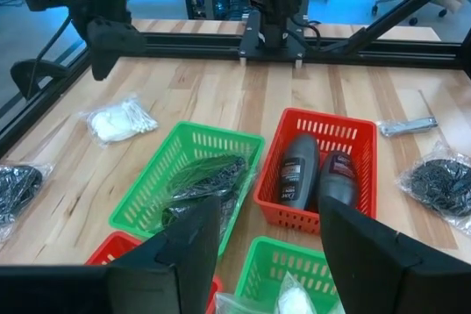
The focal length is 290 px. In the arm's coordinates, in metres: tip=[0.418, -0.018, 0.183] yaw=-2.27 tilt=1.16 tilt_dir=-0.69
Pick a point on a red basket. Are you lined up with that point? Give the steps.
Red basket: pixel (343, 133)
Going straight down, the gripper lands: below the picture
Error right in the picture ≈ 0.105 m
Error up in the picture ≈ 0.217 m
Picture right, in the arm's axes = (cos(yaw), sin(yaw)) = (cos(-2.27), sin(-2.27)) = (-0.644, -0.765)
Picture up, in the arm's axes = (-sin(yaw), cos(yaw)) = (0.765, -0.644)
Move = error right · picture right + error up · picture up = 0.105 · (-0.644, -0.765) + 0.217 · (0.765, -0.644) = (0.098, -0.220) m
Goal = tip + move = (0.418, -0.018) + (0.098, -0.220) = (0.516, -0.238) m
Distance to move = √(0.098² + (-0.220)²) = 0.241 m
Lined up (within 0.02 m)? 0.241 ≥ 0.02, so no
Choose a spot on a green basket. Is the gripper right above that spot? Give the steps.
Green basket: pixel (195, 142)
Going straight down, the gripper lands: below the picture
Error right in the picture ≈ -0.083 m
Error up in the picture ≈ 0.211 m
Picture right, in the arm's axes = (cos(yaw), sin(yaw)) = (cos(-2.27), sin(-2.27)) = (-0.644, -0.765)
Picture up, in the arm's axes = (-sin(yaw), cos(yaw)) = (0.765, -0.644)
Move = error right · picture right + error up · picture up = -0.083 · (-0.644, -0.765) + 0.211 · (0.765, -0.644) = (0.215, -0.072) m
Goal = tip + move = (0.418, -0.018) + (0.215, -0.072) = (0.633, -0.090) m
Distance to move = √(0.215² + (-0.072)²) = 0.227 m
Lined up (within 0.02 m)? 0.227 ≥ 0.02, so no
